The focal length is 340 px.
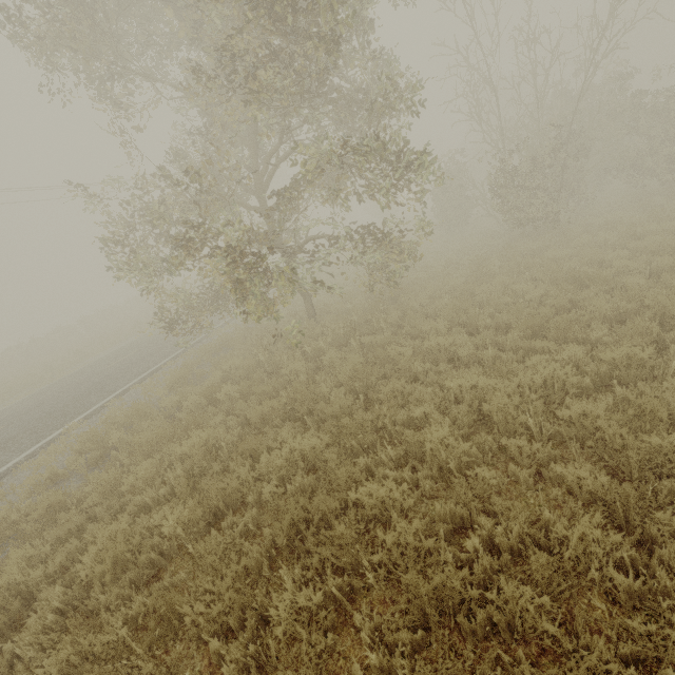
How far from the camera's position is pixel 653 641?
2611 millimetres

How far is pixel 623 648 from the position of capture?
8.32 feet

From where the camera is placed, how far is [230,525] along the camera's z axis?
4.89 m

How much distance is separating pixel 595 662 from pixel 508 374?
11.7 feet

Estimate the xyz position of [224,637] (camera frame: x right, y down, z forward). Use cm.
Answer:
(-120, 317, 356)

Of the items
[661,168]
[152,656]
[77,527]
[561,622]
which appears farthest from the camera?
[661,168]

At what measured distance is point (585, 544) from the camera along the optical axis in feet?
10.2

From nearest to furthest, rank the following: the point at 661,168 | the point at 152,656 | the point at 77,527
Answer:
the point at 152,656, the point at 77,527, the point at 661,168

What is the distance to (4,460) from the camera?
29.7ft

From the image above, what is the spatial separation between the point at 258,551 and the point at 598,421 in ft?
14.9

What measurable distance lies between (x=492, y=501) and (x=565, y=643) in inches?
60.8

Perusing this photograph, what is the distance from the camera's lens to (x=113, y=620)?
3.85 meters

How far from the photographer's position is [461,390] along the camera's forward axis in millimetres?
6363

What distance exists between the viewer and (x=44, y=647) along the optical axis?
157 inches

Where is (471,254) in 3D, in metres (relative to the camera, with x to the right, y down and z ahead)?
(5.77, -3.56, 14.49)

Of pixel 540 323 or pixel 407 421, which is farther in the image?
pixel 540 323

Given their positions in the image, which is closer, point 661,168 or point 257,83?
point 257,83

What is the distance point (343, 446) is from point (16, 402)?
16845 millimetres

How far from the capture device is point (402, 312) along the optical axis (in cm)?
1078

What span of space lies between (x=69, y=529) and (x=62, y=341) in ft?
97.6

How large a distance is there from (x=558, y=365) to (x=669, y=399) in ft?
4.25

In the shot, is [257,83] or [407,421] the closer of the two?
[407,421]

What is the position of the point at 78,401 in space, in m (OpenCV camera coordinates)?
(-9.10, 2.24, 11.86)
